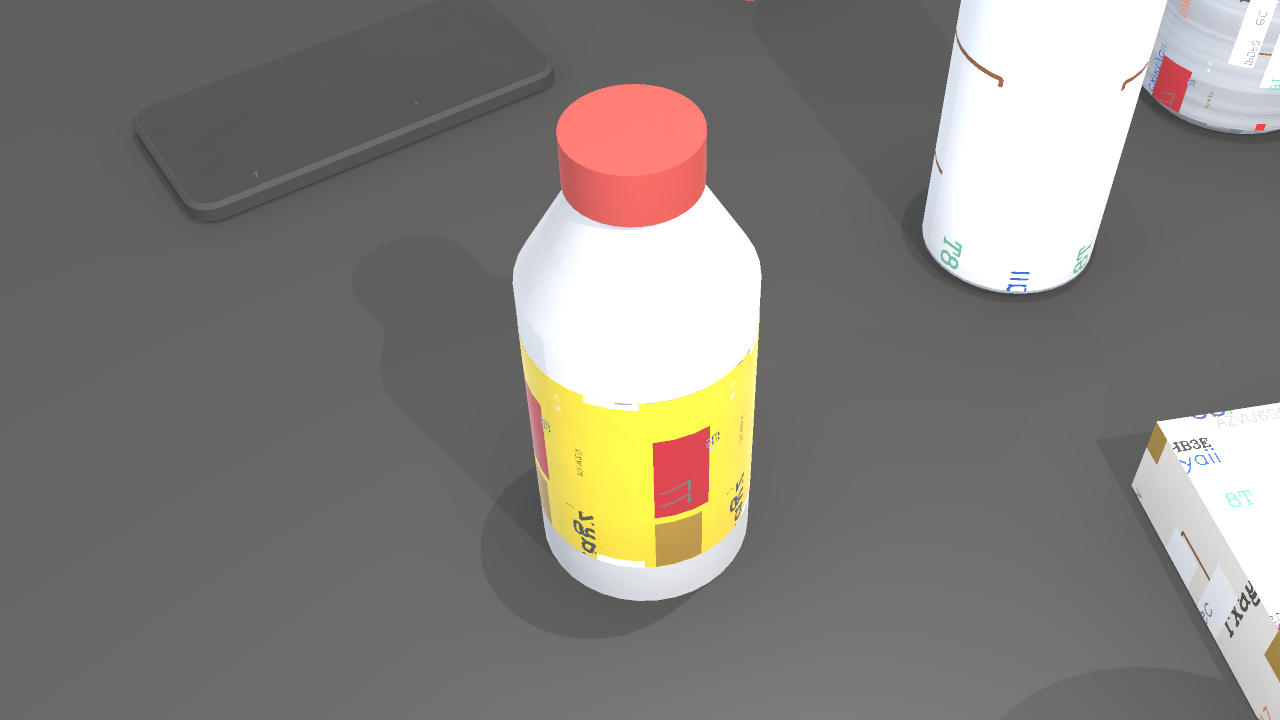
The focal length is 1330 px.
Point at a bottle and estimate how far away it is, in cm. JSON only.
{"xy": [639, 350], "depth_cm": 27.3}
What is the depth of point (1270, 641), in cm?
30.1
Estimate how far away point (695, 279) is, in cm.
27.3
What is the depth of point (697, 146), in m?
0.26
